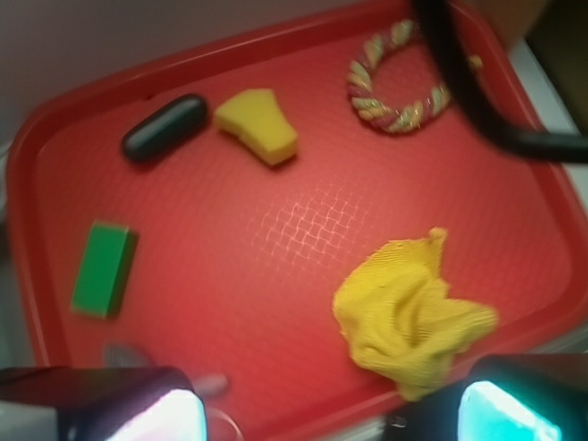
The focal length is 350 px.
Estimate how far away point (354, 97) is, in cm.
26.7
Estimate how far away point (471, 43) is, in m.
0.285
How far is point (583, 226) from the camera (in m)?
0.253
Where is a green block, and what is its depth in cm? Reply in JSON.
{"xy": [111, 243], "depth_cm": 24.3}
